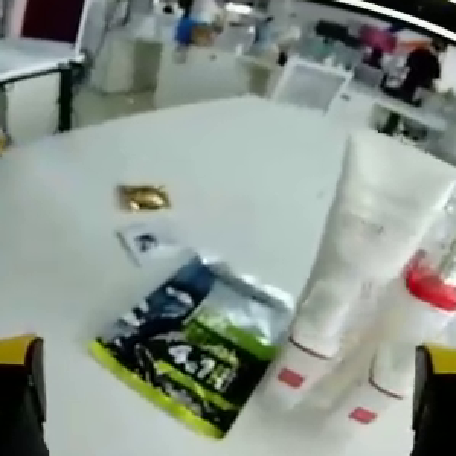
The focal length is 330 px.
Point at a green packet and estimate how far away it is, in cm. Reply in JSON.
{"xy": [195, 348], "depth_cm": 22.8}
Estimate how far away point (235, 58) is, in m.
2.445
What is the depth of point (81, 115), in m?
2.572
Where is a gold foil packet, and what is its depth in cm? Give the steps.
Location: (141, 197)
Opposite edges: (121, 198), (168, 198)
Span in pixels = 168 - 121 = 47 px
True span ≈ 6.1 cm
Depth = focal length * true span / span in pixels = 330 * 6.1 / 47 = 42.8 cm
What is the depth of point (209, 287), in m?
0.286
